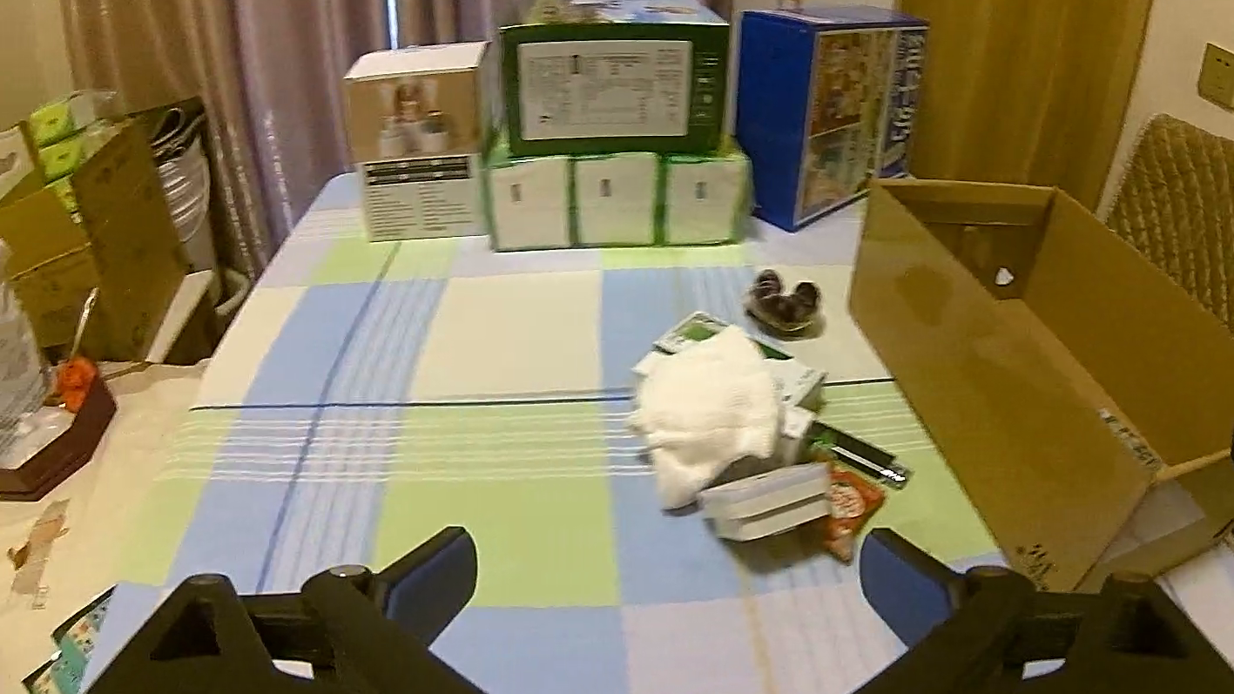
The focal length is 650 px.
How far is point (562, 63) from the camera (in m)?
0.520
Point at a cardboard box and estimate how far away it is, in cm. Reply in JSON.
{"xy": [1003, 365], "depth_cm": 35.6}
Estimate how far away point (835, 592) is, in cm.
35.4
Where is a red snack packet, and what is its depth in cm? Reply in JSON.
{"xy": [853, 499], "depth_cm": 38.9}
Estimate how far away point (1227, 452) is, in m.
0.260
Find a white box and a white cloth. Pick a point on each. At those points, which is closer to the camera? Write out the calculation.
White box: at (617, 188), depth ≈ 60.0 cm
White cloth: at (709, 404), depth ≈ 38.7 cm
Comparison: 38.7 < 60.0
Closer to the camera: white cloth
